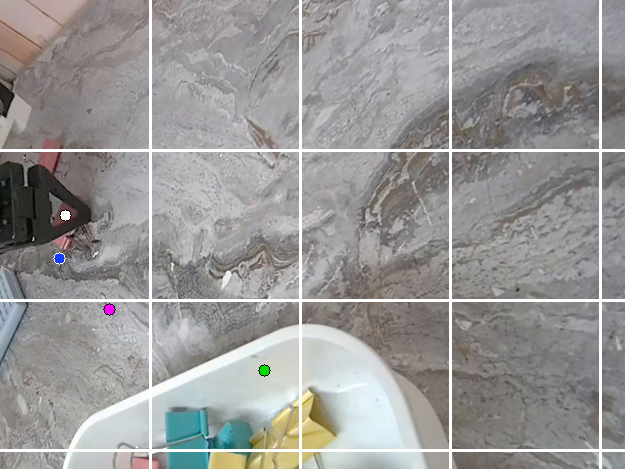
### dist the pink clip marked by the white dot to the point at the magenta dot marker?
About 10.4 cm

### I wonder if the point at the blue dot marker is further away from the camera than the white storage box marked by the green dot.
Yes

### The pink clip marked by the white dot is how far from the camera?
About 46.0 cm

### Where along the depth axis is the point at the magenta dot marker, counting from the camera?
About 43.1 cm

